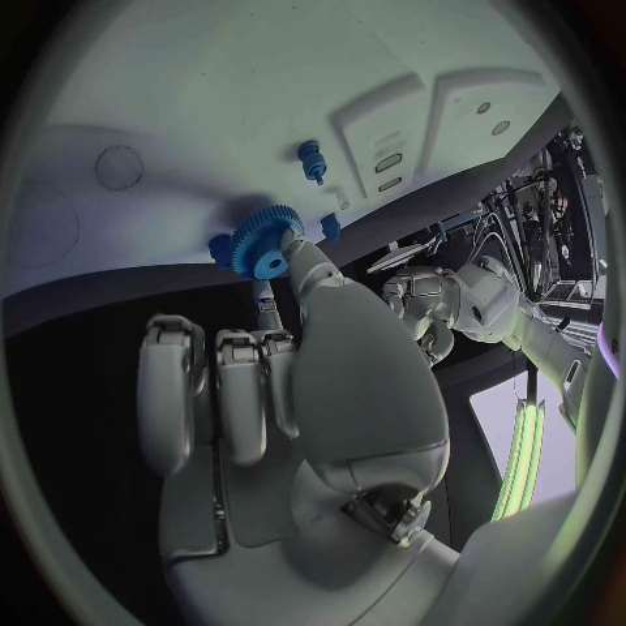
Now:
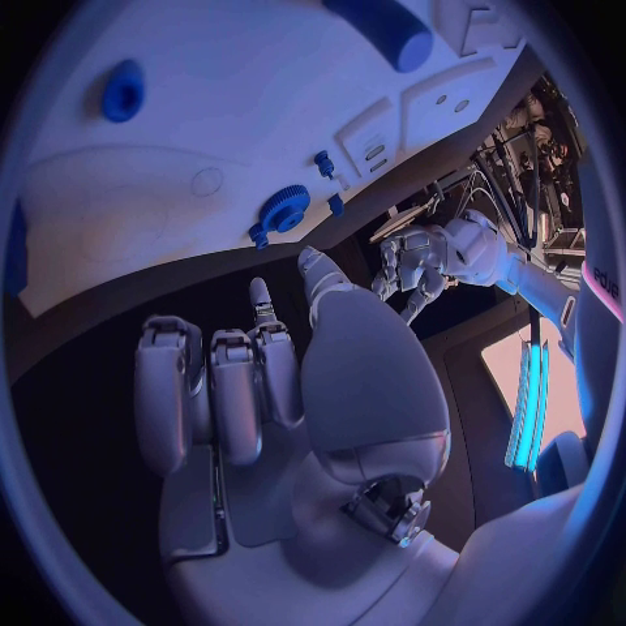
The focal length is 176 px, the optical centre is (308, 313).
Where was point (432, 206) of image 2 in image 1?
[433, 246]
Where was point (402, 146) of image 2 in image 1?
[422, 165]
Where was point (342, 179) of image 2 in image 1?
[340, 193]
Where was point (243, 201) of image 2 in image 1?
[188, 202]
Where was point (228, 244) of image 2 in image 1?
[183, 257]
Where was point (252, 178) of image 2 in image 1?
[193, 166]
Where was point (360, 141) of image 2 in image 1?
[370, 136]
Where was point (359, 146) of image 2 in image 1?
[368, 145]
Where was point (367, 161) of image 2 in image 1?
[376, 173]
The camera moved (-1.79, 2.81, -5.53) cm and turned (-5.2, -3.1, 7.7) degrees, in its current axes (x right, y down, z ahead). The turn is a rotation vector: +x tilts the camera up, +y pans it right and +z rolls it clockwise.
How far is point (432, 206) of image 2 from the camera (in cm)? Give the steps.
Same point in image 1: (433, 246)
Lens distortion: too large to triangulate
Depth by eye ≈ 113.9 cm
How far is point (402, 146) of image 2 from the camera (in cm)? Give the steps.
Same point in image 1: (422, 165)
Lens distortion: too large to triangulate
Depth by eye ≈ 16.5 cm
